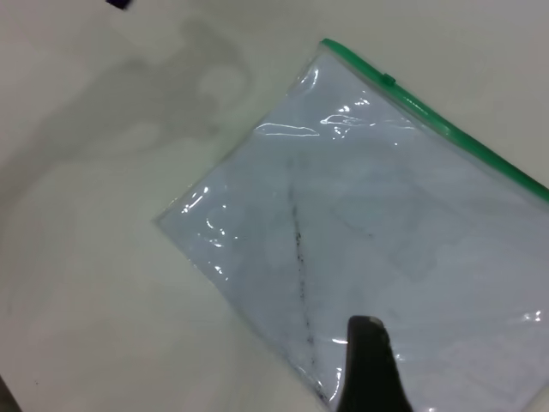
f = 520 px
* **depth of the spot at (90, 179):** 50.0 cm.
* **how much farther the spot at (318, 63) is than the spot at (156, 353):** 8.1 cm.
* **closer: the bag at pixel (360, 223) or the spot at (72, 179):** The bag at pixel (360, 223).
